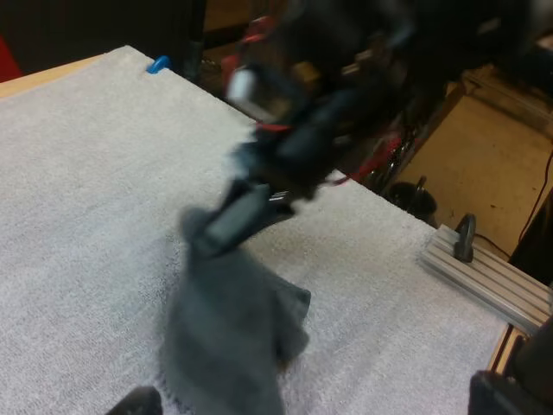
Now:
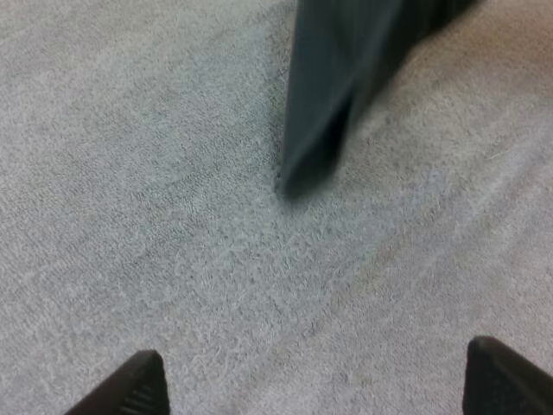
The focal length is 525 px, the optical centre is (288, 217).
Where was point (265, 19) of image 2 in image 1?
[148, 252]
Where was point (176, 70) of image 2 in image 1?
[68, 300]
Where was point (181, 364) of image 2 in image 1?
out of view
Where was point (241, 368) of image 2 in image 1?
out of view
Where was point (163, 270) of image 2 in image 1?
out of view
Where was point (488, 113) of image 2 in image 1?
[332, 315]
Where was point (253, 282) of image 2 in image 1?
out of view
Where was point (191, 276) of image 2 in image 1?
out of view
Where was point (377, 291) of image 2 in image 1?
out of view
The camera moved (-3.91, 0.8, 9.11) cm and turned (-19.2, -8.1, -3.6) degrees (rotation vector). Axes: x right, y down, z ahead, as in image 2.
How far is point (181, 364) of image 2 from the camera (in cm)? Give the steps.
In image 1: out of view, so can't triangulate
Depth by eye ≈ 27.2 cm
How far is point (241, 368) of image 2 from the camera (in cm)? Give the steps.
In image 1: out of view, so can't triangulate
Depth by eye ≈ 27.8 cm
